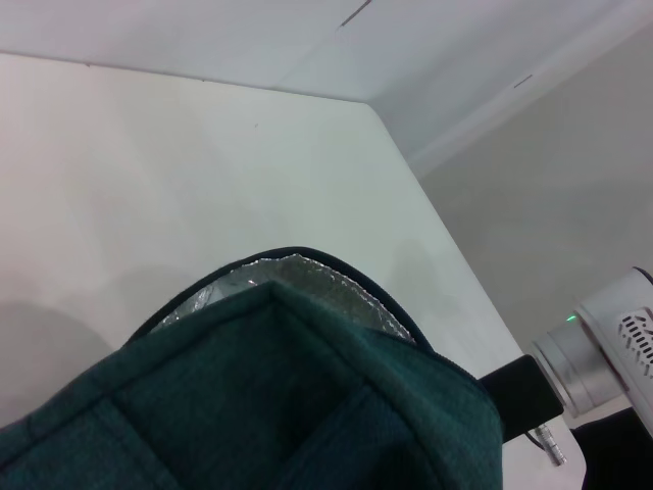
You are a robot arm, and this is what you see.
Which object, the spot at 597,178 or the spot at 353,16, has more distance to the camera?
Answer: spot at 597,178
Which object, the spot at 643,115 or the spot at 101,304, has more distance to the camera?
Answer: spot at 643,115
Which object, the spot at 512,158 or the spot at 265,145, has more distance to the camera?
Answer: spot at 512,158
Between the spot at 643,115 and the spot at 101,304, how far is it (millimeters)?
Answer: 1182
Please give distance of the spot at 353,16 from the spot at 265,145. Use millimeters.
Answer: 152
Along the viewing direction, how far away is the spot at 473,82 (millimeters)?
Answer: 1006
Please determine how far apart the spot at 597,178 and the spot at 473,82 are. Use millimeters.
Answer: 422
